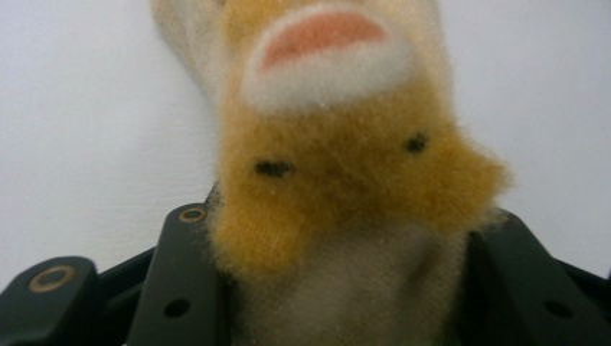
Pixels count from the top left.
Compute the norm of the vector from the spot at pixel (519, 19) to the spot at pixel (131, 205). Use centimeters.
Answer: 17.4
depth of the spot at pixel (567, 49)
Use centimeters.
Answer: 13.1
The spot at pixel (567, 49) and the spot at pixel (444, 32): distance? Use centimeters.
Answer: 5.3
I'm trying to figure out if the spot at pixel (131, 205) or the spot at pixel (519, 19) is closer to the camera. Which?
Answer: spot at pixel (131, 205)
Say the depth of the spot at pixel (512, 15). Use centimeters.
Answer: 13.4
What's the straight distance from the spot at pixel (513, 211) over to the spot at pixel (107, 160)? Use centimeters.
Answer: 15.2
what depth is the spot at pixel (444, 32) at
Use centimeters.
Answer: 12.9
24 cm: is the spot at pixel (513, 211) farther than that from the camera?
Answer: No
